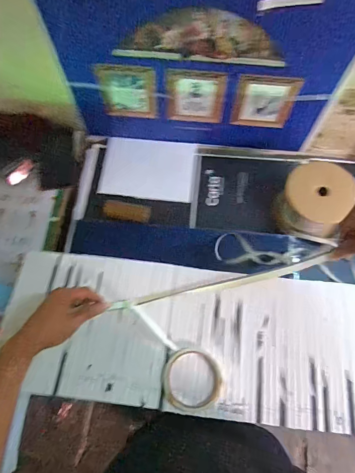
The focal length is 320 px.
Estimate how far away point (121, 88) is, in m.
0.726
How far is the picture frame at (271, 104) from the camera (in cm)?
70.6
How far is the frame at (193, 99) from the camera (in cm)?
72.2
